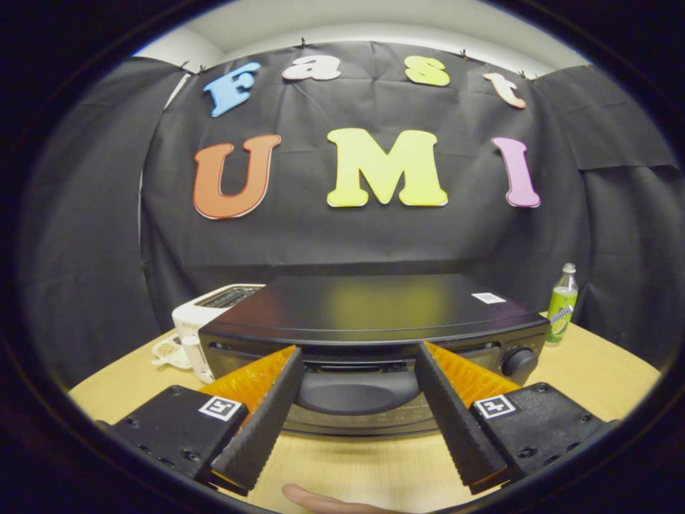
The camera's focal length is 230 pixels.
- depth to the round knob at pixel (x=520, y=362): 14 centimetres.
- sensor-to-point (x=486, y=215) distance: 61 centimetres.
- camera range to point (x=235, y=160): 65 centimetres.
- the black toaster oven at pixel (x=368, y=310) camera range: 21 centimetres.
- point-to-point distance the round knob at pixel (x=520, y=362)–the black toaster oven at pixel (x=368, y=310): 15 centimetres.
- closer one (point (x=539, y=305), point (x=332, y=283)): Point (x=332, y=283).
